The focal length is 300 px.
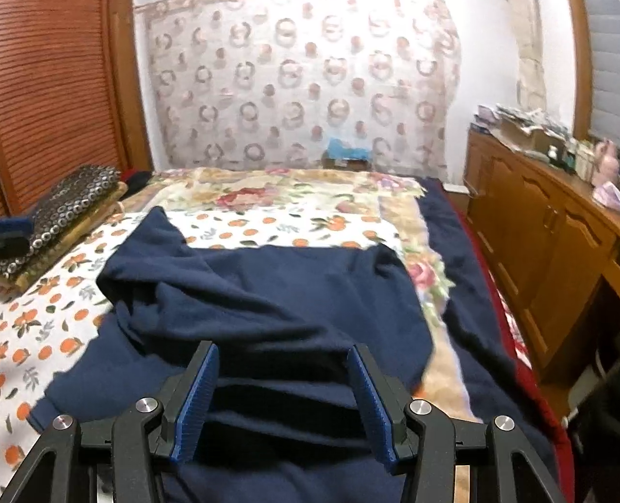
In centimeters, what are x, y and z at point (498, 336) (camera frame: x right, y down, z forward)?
(43.4, 18.1, 56.2)

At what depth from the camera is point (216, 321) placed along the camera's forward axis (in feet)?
0.646

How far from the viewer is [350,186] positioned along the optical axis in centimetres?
131.7

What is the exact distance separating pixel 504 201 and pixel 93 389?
6.022ft

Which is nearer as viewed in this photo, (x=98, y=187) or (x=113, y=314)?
(x=113, y=314)

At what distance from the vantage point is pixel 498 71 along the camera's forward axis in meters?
1.558

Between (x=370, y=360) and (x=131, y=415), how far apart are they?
0.261ft

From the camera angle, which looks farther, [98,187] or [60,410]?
[98,187]

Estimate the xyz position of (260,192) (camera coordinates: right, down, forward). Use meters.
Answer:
(-0.214, -0.262, 1.296)

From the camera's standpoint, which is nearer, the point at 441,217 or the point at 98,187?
the point at 98,187

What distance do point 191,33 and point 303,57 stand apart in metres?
0.879

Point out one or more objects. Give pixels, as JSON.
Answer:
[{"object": "orange-print bed", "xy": [0, 353]}, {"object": "navy garment", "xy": [271, 299]}]

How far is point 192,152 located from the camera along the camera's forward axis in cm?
219.8

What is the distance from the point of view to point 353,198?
1.218 meters

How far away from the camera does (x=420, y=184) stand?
137.7cm

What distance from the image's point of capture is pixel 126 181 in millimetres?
1247

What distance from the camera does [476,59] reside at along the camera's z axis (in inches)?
61.37

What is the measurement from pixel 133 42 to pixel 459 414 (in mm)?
2778
